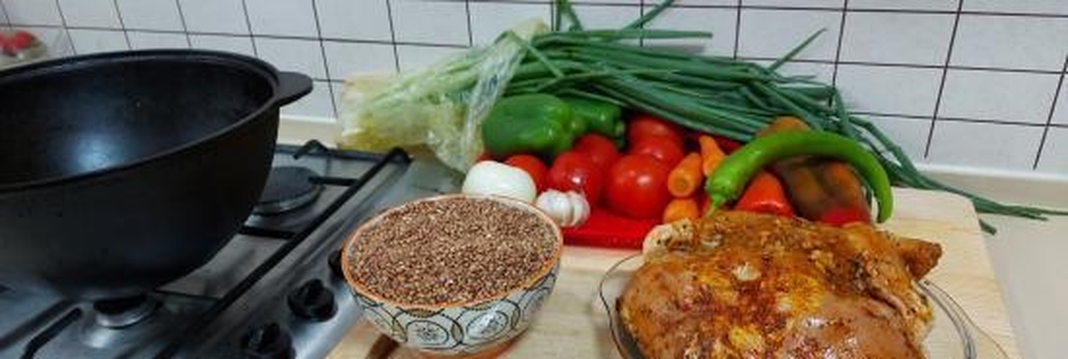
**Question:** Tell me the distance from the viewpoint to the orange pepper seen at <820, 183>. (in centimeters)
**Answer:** Measured from the camera, the orange pepper seen at <820, 183> is 87.6 centimeters away.

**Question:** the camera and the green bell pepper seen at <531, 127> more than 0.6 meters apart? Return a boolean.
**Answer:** true

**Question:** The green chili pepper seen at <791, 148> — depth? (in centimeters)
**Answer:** The distance between the lens and the green chili pepper seen at <791, 148> is 88.3 centimeters.

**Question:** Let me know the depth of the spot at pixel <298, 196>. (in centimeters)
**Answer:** The estimated depth of the spot at pixel <298, 196> from the camera is 94.3 centimeters.

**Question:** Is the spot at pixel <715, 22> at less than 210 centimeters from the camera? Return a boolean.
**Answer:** true

